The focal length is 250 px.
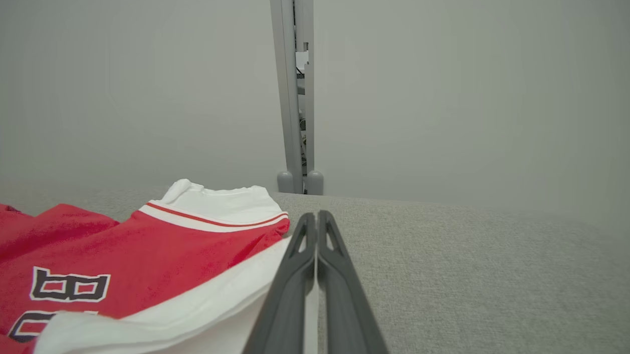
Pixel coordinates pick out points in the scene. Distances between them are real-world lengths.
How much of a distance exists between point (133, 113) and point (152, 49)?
0.144 meters

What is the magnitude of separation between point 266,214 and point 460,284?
178 millimetres

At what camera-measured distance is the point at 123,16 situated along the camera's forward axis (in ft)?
1.434

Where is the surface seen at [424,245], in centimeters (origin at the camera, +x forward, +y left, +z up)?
(22.8, -10.3, -6.4)

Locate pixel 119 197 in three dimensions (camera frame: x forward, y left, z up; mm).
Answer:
(308, 249, -26)

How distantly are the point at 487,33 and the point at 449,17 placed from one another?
65 millimetres

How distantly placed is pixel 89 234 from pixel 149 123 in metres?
0.385

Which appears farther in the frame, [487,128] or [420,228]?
[487,128]

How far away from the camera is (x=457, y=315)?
0.548 ft

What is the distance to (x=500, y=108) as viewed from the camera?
0.431 m

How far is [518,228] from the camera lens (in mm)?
256

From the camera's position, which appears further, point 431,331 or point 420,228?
point 420,228

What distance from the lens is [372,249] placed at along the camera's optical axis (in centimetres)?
22.3

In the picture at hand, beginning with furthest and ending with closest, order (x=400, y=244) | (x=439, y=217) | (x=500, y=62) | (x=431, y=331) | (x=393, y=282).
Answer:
(x=500, y=62) > (x=439, y=217) > (x=400, y=244) > (x=393, y=282) > (x=431, y=331)

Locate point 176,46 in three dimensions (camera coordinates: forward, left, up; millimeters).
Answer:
(455, 249, 234)

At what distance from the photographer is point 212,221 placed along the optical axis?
227 millimetres

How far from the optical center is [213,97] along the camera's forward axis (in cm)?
48.6

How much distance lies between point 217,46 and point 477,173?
0.543 meters

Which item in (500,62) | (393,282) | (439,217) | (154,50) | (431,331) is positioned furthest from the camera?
(154,50)

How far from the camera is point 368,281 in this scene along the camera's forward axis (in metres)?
0.191

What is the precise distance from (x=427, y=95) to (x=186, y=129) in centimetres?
46.7

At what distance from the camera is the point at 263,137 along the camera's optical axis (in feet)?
1.742
